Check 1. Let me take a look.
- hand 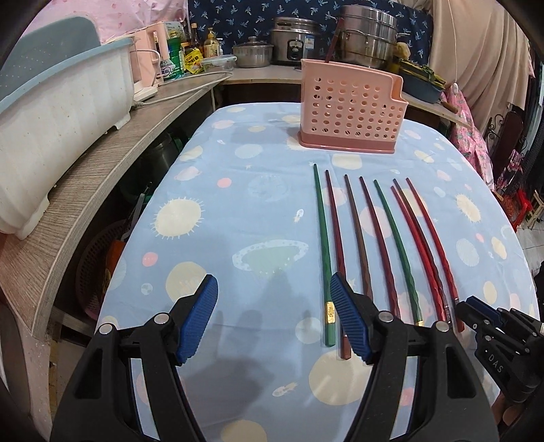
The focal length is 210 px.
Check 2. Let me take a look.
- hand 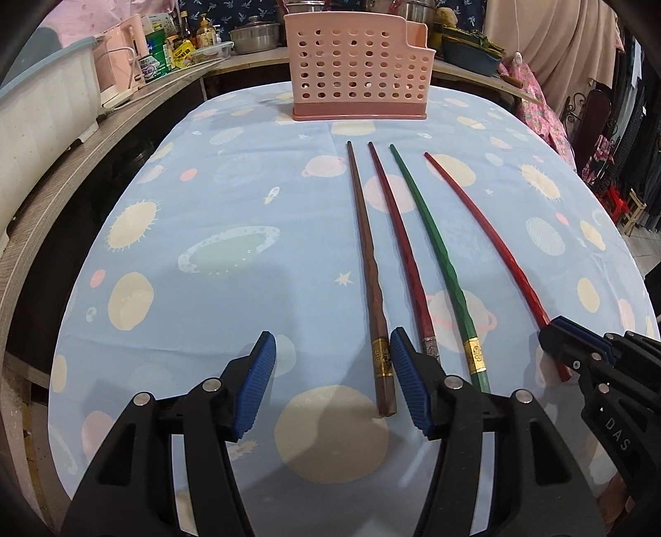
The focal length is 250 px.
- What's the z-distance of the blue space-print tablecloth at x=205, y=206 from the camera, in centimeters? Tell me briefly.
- Roughly 19.2 centimeters.
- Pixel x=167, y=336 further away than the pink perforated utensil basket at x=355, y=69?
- nope
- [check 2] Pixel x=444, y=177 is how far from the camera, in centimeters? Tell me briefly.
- It's 20.9 centimeters away.
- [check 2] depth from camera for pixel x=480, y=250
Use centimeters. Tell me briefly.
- Roughly 16.3 centimeters.
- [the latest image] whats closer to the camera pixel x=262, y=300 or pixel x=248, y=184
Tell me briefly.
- Looks like pixel x=262, y=300.
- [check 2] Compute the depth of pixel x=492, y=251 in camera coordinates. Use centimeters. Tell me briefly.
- 16.3 centimeters or so.
